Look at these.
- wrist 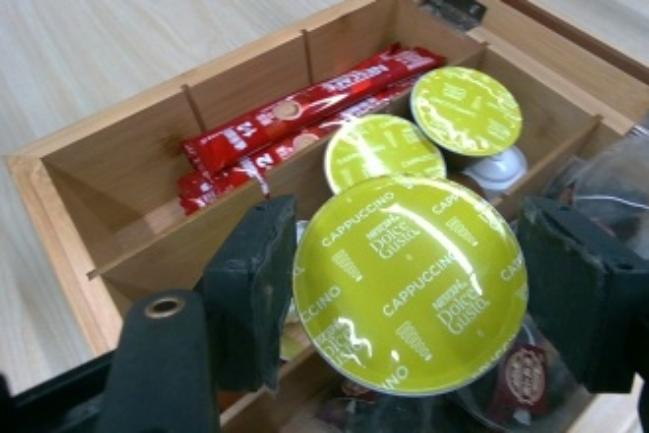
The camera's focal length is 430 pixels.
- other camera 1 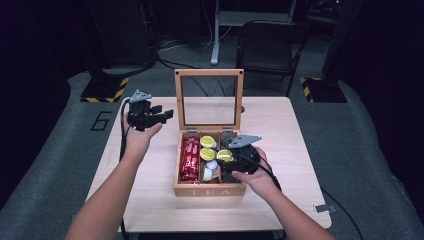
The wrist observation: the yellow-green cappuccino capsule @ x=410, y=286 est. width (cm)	4.8
